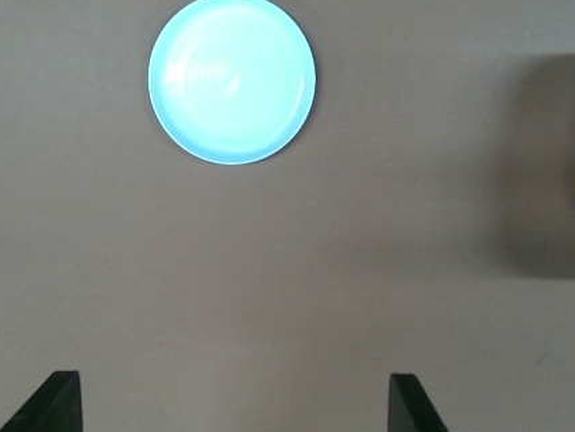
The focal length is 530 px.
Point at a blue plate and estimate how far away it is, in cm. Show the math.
Location: (231, 64)
Edge pixels: (149, 78), (315, 78)
Span in the image = 315 − 149 = 166 px
True span ≈ 18.4 cm
Depth = focal length × true span / span in the image = 530 × 18.4 / 166 = 58.7 cm
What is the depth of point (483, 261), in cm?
61.9
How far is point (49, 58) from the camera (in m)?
0.599
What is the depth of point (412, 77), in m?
0.585
